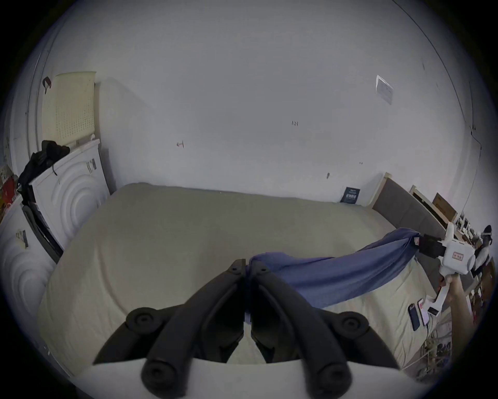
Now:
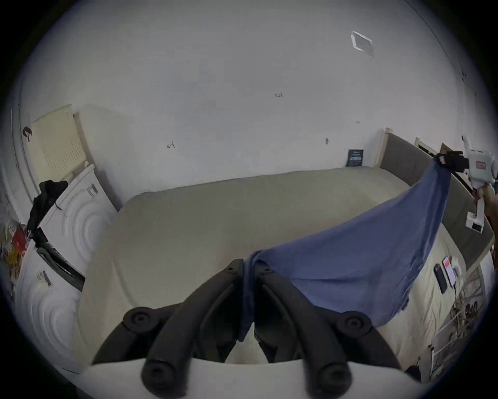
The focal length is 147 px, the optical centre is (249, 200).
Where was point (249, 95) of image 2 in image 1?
[268, 116]
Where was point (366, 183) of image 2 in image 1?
[355, 221]
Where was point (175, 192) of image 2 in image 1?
[172, 190]
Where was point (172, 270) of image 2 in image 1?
[157, 268]
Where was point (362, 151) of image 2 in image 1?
[358, 190]
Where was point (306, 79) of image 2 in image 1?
[323, 114]
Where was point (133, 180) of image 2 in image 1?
[134, 167]
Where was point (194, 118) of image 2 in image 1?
[210, 124]
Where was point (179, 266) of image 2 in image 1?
[165, 265]
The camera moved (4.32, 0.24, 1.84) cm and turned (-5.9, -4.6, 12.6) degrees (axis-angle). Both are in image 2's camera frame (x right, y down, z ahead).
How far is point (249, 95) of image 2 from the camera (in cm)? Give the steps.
Match in image 1: (268, 116)
Lens distortion: too large to triangulate
Depth ≈ 63.5 cm
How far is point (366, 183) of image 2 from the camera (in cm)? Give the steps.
Match in image 1: (355, 221)
Lens distortion: too large to triangulate
Depth ≈ 74.2 cm
